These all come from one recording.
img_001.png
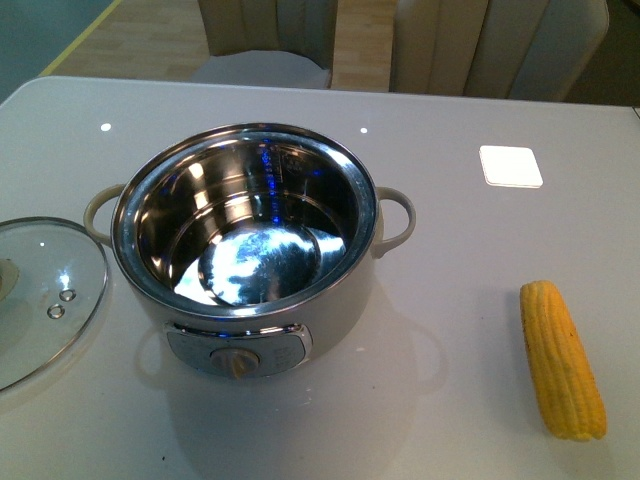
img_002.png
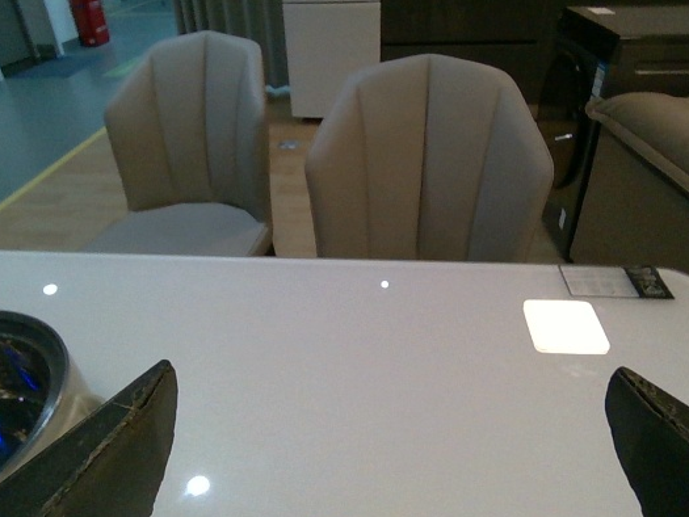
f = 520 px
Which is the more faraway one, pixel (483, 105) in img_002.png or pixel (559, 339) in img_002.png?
pixel (483, 105) in img_002.png
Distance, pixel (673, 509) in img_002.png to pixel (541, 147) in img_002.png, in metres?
0.999
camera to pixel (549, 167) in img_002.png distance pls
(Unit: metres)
0.996
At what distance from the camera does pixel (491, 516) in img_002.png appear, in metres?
0.444
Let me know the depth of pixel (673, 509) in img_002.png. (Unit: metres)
0.081
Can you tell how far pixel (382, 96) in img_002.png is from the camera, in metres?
1.031
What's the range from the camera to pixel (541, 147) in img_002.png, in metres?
0.993
